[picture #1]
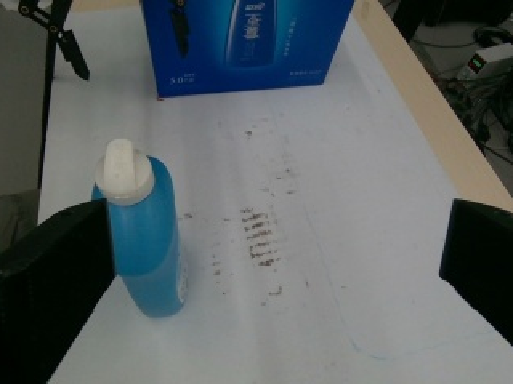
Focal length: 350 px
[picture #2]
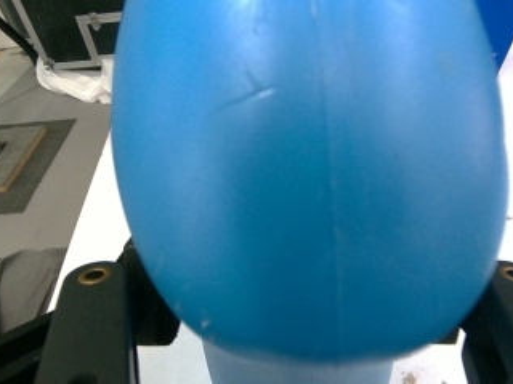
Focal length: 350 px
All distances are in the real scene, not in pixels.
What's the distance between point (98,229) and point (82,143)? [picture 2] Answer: 1.417 metres
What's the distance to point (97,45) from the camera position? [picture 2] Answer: 1.769 metres
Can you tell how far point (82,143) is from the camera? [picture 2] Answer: 1.483 metres
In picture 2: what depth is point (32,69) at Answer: 2.088 metres
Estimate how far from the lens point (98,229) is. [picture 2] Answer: 0.240 metres
